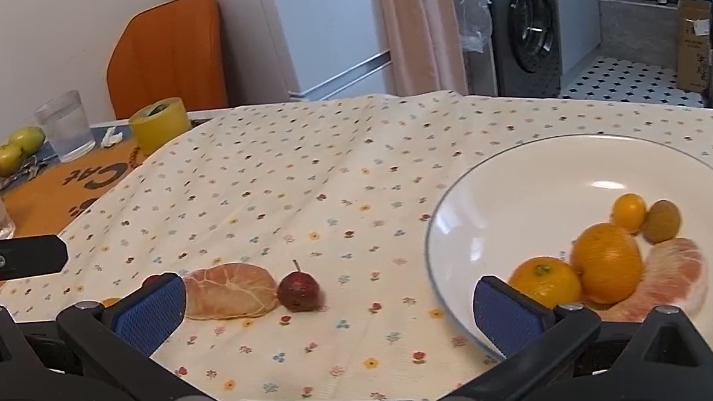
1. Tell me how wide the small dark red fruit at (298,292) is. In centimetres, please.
My estimate is 2.7 centimetres.
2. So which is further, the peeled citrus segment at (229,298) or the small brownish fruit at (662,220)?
The peeled citrus segment is more distant.
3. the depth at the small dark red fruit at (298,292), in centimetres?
I'd say 26.0 centimetres.
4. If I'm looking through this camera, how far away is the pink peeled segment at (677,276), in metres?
0.177 metres.
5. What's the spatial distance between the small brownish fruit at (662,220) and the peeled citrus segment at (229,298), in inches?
It's about 10.9 inches.
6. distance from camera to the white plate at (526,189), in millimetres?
Roughly 283 millimetres.
